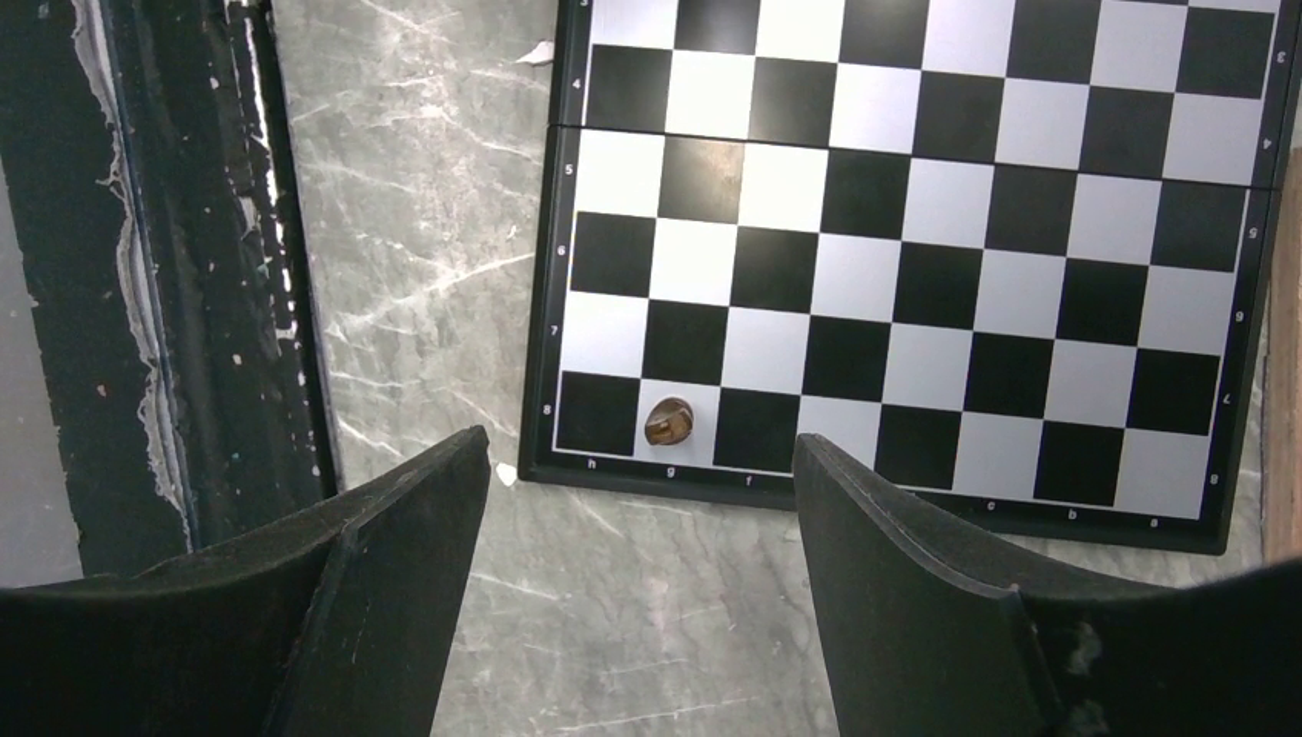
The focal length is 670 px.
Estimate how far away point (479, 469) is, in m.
0.143
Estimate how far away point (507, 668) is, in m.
0.292
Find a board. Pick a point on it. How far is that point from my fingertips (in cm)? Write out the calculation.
Where the fingertips would meet: at (637, 449), depth ≈ 14.9 cm
Board: at (906, 229), depth ≈ 25.5 cm
Ahead = object depth - fingertip depth = 25.5 - 14.9 = 10.6 cm
Right of the fingertips ≈ 9.9 cm
Down from the fingertips ≈ -7.1 cm
Total distance = sqrt(ahead^2 + right^2 + down^2) = sqrt(10.6^2 + 9.9^2 + (-7.1)^2) = 16.1 cm
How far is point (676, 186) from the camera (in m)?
0.258
